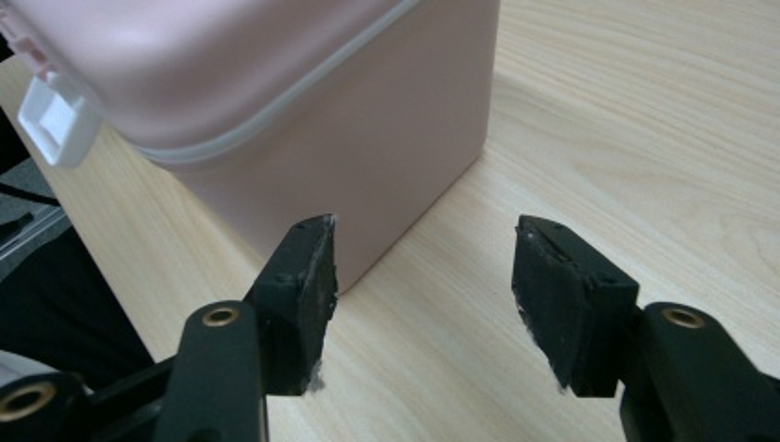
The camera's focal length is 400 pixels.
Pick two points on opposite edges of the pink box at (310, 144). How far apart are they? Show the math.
Actual size ≈ 20.9 cm
Edges: (37, 144), (482, 144)
Apparent size = 482 - 37 = 445 px
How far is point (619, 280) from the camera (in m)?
0.069
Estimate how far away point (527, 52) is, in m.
0.286
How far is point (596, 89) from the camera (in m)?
0.259
